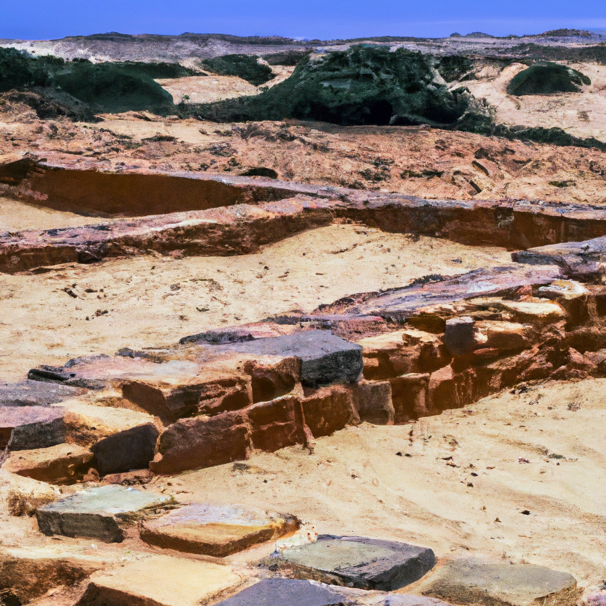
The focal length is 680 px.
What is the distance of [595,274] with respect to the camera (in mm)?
4941

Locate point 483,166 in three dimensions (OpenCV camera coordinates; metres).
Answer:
(2.88, -2.17, 10.82)

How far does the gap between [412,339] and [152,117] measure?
1154 centimetres

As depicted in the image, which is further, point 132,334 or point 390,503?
point 132,334

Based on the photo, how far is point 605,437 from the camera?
3.36 metres

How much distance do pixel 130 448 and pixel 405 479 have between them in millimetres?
1197

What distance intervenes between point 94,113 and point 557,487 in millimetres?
13188

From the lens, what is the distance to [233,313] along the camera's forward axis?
17.5 ft

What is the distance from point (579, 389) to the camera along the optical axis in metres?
4.00

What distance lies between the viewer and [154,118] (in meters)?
14.0

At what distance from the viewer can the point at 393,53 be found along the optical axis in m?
14.3

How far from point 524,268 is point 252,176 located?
15.5ft

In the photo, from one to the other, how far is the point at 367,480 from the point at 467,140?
32.2 ft

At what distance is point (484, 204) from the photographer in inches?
285

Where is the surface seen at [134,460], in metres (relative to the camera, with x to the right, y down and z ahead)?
(-0.73, 0.67, 2.92)

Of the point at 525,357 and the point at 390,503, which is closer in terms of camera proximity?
the point at 390,503

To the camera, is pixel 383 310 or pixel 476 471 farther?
pixel 383 310

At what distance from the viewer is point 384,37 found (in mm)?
26688

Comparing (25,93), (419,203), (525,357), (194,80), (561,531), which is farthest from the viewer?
(194,80)

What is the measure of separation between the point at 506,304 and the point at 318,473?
190 centimetres

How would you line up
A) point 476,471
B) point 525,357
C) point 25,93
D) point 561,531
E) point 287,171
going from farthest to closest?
point 25,93
point 287,171
point 525,357
point 476,471
point 561,531

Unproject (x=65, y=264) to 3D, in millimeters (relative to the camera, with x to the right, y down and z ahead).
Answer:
(-2197, -358, 6281)

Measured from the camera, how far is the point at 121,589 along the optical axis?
5.83ft
